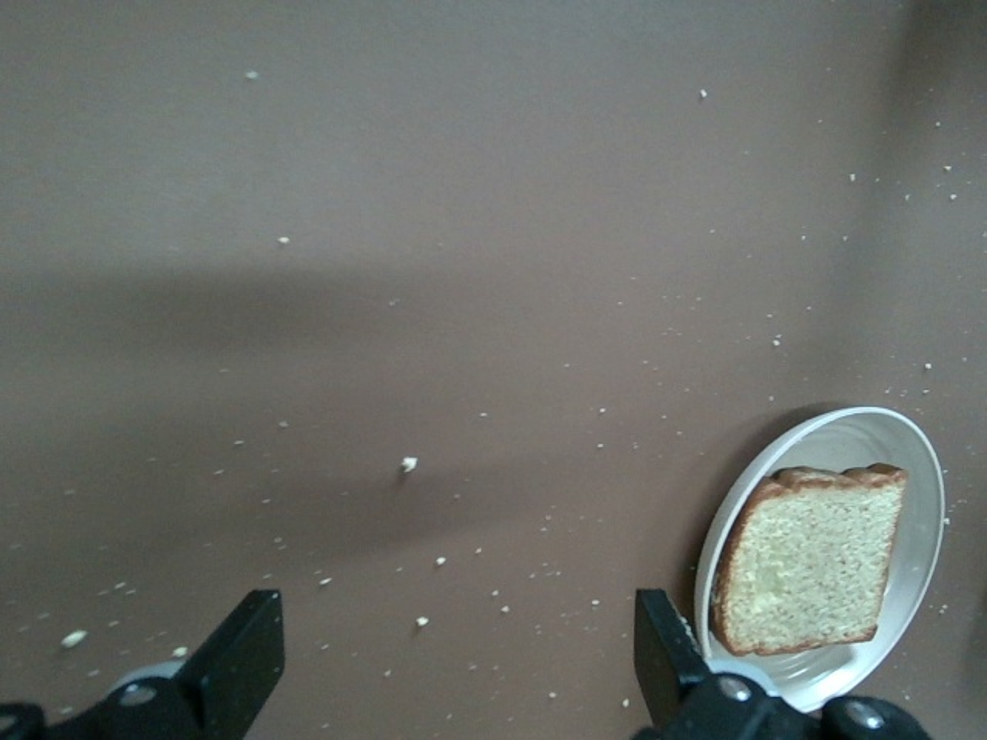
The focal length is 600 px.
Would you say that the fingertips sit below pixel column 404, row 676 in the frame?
No.
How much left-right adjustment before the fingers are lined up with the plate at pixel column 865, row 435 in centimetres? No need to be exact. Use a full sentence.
The left-right offset of the plate with respect to the end effector is 24 cm right.
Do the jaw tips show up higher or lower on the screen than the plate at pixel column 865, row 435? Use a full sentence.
In the camera image, the jaw tips appear lower than the plate at pixel column 865, row 435.
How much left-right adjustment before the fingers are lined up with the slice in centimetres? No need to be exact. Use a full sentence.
The left-right offset of the slice with respect to the end effector is 19 cm right.
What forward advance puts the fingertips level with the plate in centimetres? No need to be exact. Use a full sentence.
The forward offset of the plate from the gripper's fingertips along the gripper's pointing direction is 21 cm.
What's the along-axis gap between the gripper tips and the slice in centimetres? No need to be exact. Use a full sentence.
Projected onto the approach axis, the distance from the fingertips to the slice comes to 18 cm.
